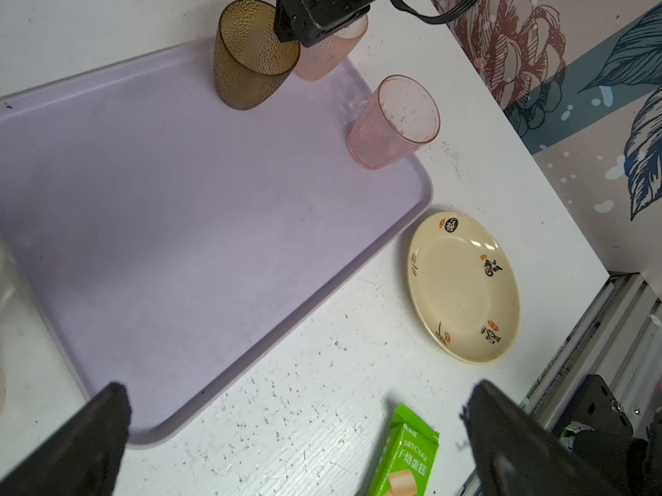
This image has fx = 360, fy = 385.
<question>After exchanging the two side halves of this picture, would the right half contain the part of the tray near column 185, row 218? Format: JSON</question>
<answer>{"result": "yes"}</answer>
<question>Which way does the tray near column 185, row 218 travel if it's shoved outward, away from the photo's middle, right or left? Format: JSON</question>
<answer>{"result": "left"}</answer>
